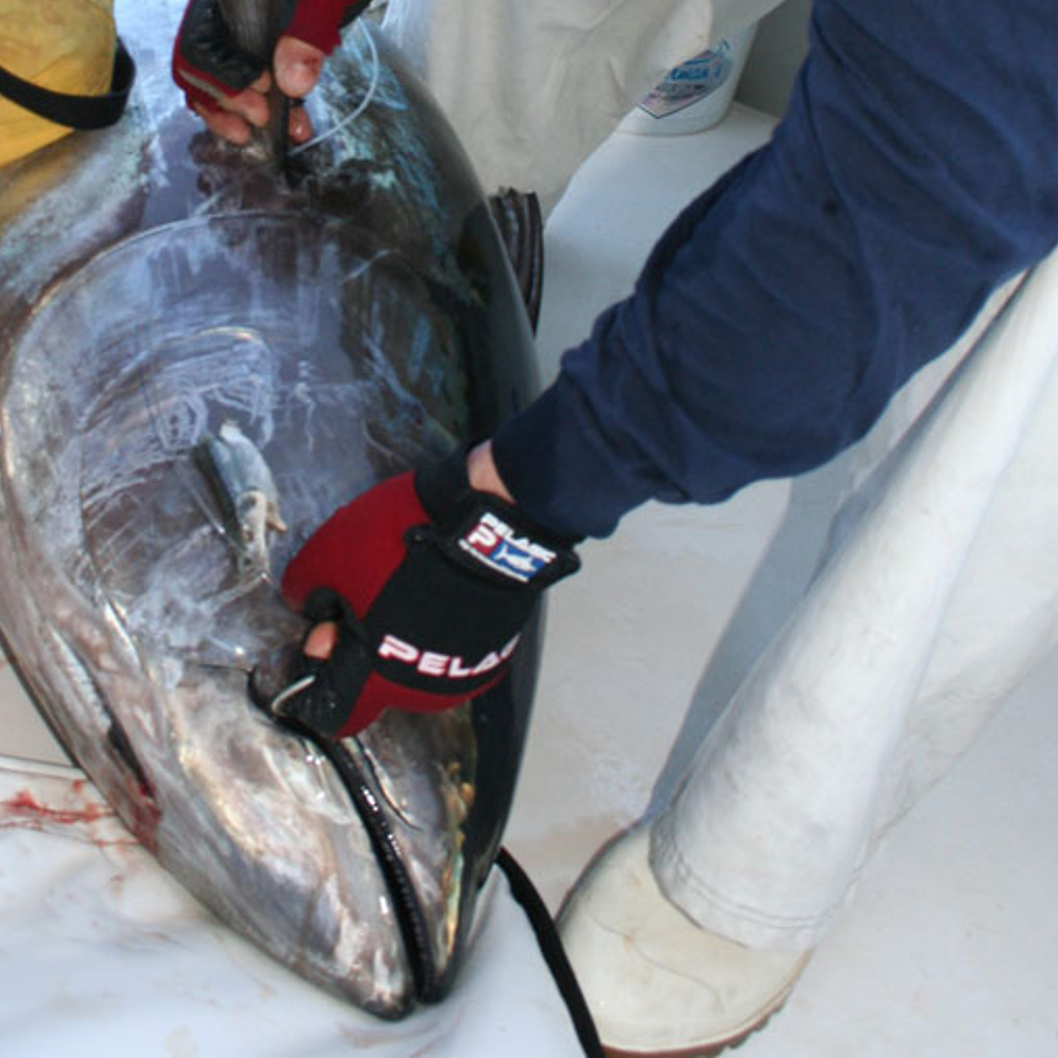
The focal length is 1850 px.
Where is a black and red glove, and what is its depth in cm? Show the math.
Location: (415, 598)
Endpoints: (284, 715), (517, 509)
Size in pixels = √((517 - 284)² + (715 - 509)²) = 311 px
Actual size ≈ 15.8 cm
Depth = focal length · actual size / size in pixels = 1850 · 15.8 / 311 = 94.0 cm
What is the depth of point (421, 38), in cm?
150.0
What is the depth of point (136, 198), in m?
1.106
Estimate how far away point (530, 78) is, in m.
1.470
